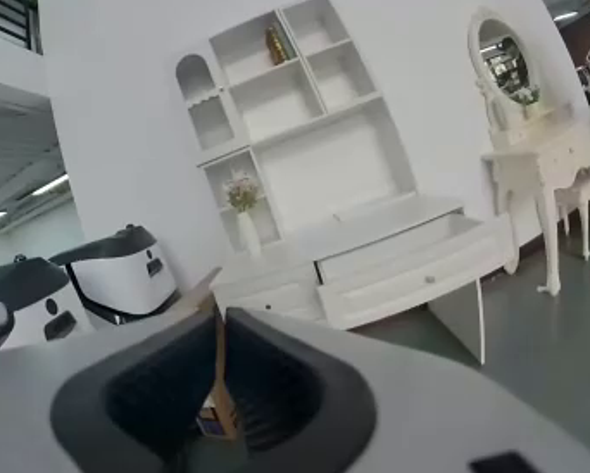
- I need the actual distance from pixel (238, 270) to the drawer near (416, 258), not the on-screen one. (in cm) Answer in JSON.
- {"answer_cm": 67.9}
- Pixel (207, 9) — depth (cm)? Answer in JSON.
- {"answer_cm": 122.5}
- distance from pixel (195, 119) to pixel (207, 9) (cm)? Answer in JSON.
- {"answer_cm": 87.4}
